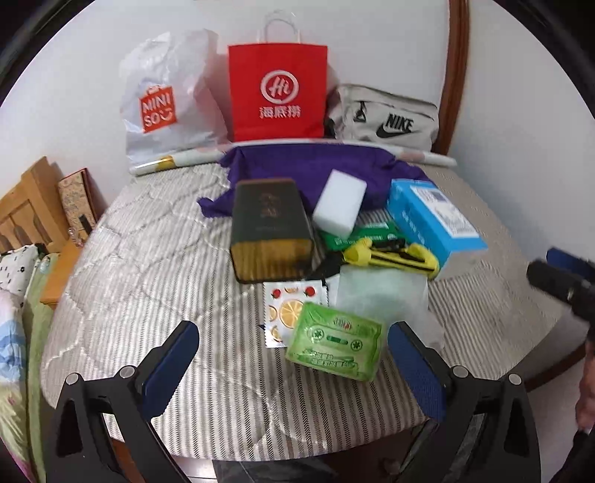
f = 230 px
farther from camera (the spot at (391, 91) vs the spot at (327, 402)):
the spot at (391, 91)
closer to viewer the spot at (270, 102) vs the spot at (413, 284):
the spot at (413, 284)
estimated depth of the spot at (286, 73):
15.4 in
